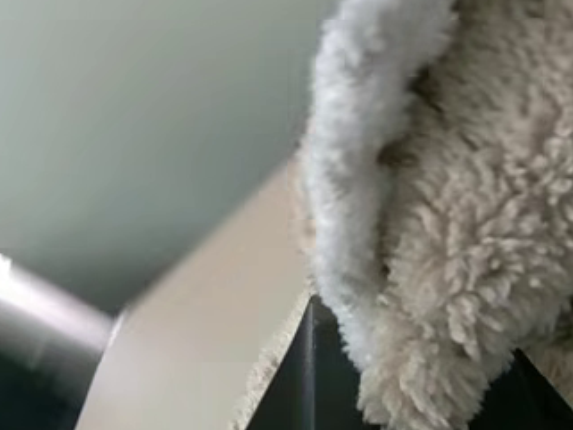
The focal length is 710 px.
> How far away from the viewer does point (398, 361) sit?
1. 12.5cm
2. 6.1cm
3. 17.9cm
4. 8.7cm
2
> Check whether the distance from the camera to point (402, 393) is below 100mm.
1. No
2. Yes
2
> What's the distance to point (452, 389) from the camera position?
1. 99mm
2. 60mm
2
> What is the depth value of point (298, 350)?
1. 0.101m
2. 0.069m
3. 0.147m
2
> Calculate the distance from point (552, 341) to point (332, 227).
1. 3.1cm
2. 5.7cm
1
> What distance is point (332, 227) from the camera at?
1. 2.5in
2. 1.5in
1
